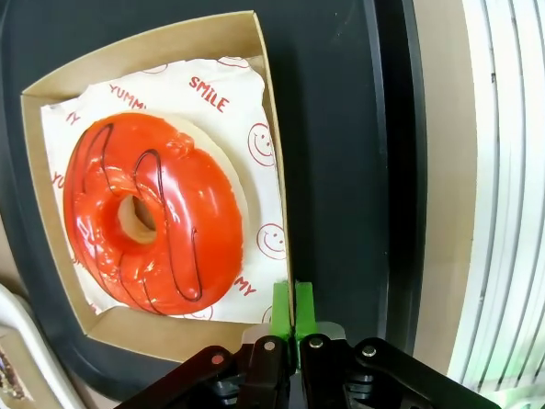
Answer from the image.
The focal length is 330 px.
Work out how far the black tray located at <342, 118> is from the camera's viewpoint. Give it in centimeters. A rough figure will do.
14
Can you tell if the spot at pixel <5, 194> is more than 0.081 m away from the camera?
yes
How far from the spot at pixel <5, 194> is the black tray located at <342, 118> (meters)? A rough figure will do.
0.23
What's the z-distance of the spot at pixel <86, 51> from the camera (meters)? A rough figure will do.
0.15
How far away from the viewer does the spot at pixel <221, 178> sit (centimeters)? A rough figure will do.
12
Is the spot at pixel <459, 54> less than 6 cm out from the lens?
no
